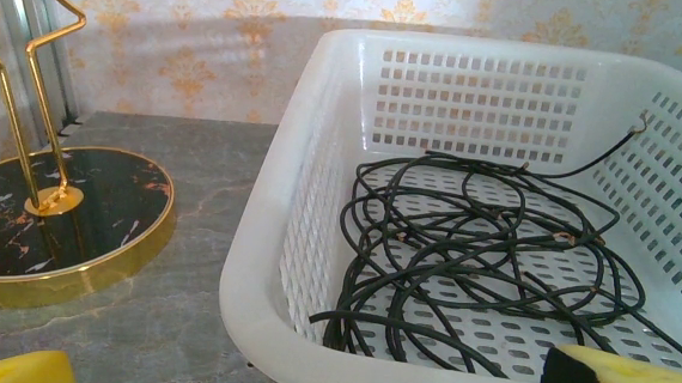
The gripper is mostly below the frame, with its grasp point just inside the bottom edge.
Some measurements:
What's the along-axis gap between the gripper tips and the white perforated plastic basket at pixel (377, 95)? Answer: 13.0 in
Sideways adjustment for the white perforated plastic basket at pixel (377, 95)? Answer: 2.3 in to the right
